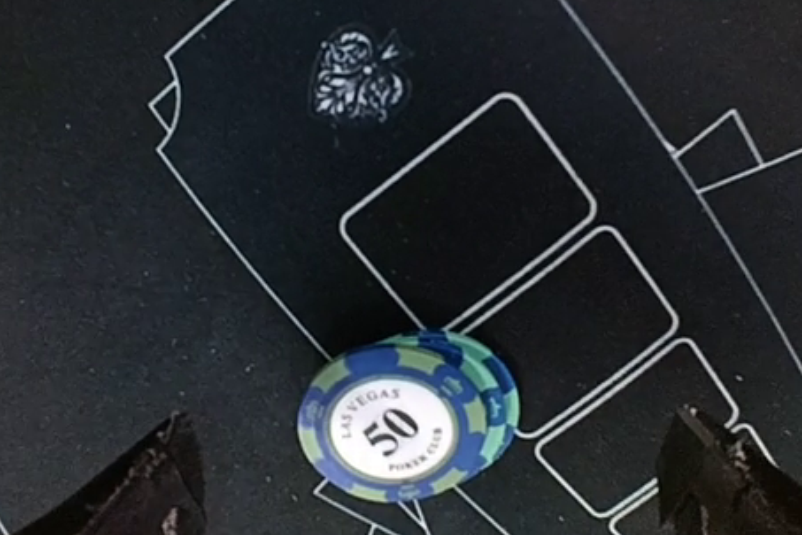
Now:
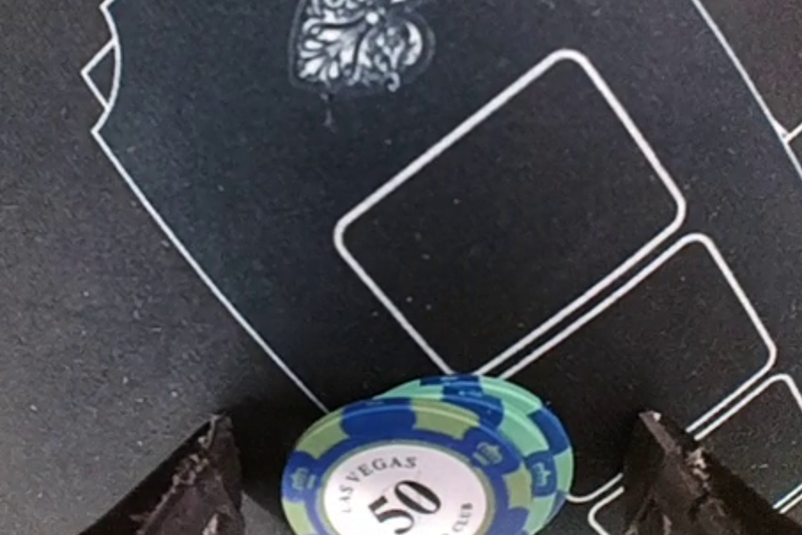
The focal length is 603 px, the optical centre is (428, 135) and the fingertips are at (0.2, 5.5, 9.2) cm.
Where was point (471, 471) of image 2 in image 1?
[440, 401]
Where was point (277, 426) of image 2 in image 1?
[292, 372]
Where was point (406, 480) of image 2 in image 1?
[392, 409]
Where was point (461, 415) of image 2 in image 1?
[432, 356]
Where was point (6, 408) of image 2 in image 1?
[65, 373]
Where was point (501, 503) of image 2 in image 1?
[463, 429]
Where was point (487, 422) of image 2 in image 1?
[451, 362]
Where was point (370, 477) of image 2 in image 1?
[365, 407]
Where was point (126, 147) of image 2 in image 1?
[184, 161]
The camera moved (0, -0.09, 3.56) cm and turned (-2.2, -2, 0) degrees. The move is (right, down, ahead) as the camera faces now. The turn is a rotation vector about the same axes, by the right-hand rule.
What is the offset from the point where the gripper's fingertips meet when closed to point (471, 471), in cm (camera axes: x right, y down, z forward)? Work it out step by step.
Same point in image 1: (440, 401)
Lens distortion: too large to triangulate
Depth by eye ≈ 8.1 cm
Right of the camera ≈ 0.7 cm
Down from the camera ≈ 5.1 cm
From the fingertips = (right, down, depth) − fingertips = (0.7, 5.1, 8.1) − (0.2, 5.5, 9.2) = (0.5, -0.4, -1.1) cm
Between the fingers? yes
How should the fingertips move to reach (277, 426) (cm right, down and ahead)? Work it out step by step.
Same point in image 1: (292, 372)
Lens distortion: too large to triangulate
Depth by eye ≈ 9.1 cm
Right of the camera ≈ -2.5 cm
Down from the camera ≈ 4.9 cm
From the fingertips = (right, down, depth) − fingertips = (-2.5, 4.9, 9.1) − (0.2, 5.5, 9.2) = (-2.7, -0.6, -0.1) cm
Between the fingers? maybe
